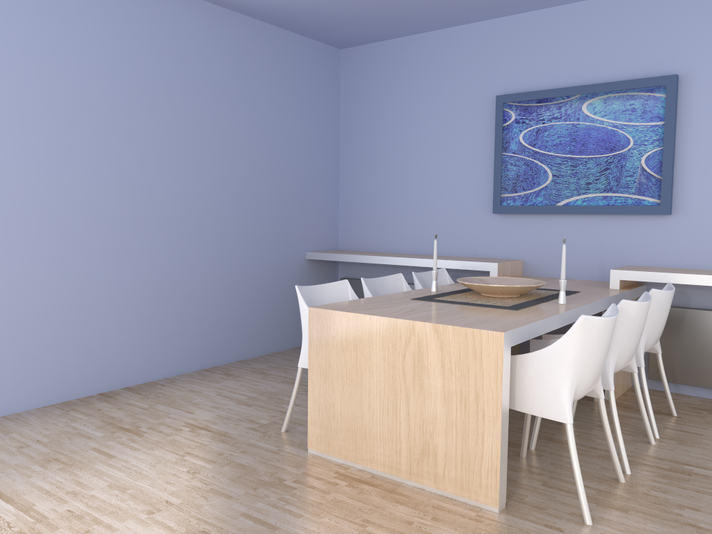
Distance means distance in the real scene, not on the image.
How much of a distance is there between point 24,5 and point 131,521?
2.88 metres

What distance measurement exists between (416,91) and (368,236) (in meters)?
1.34

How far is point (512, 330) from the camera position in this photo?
7.94 ft

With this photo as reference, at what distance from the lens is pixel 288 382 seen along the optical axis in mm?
4287

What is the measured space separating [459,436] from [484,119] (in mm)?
3063

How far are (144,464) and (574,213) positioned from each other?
325 centimetres

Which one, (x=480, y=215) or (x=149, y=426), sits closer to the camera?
(x=149, y=426)

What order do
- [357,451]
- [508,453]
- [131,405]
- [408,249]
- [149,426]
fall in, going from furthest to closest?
[408,249], [131,405], [149,426], [508,453], [357,451]

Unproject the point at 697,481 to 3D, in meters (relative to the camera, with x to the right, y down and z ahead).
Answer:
(1.52, 0.95, 2.74)

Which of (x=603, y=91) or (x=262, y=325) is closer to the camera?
(x=603, y=91)

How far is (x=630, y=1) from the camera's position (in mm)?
4177

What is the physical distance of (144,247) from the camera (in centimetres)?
417

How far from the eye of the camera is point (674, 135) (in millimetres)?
4016

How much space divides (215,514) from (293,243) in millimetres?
3171

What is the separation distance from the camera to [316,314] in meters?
2.94

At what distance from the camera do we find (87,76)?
12.4ft

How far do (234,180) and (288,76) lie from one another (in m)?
1.07

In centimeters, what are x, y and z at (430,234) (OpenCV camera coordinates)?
(63, -27, 522)

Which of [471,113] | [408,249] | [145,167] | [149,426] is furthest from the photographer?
[408,249]

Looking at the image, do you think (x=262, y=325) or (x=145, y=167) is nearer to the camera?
(x=145, y=167)

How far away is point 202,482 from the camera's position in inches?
105

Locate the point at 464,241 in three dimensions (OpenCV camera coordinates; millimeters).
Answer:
(884, -207, 5040)

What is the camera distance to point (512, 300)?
327 centimetres
